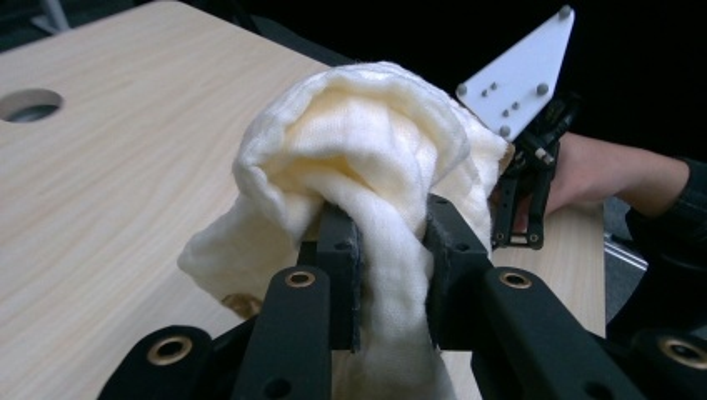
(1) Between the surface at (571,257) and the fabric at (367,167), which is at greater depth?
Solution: the surface at (571,257)
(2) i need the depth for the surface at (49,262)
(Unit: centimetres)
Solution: 23.5 centimetres
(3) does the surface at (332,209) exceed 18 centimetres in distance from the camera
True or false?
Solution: false
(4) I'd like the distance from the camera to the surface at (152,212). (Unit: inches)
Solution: 10.8 inches
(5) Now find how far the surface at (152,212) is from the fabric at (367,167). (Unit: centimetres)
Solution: 24.1 centimetres
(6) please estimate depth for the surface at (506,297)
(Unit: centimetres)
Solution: 6.6 centimetres
